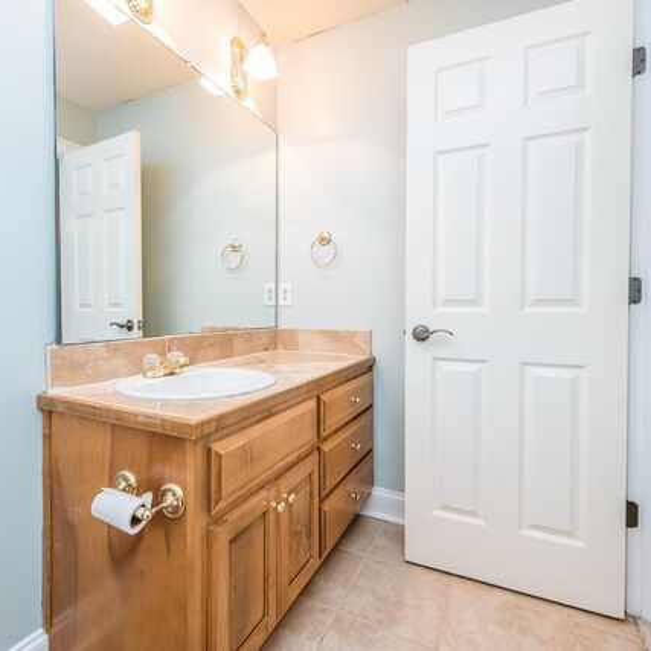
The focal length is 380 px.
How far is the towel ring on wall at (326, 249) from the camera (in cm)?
187.4
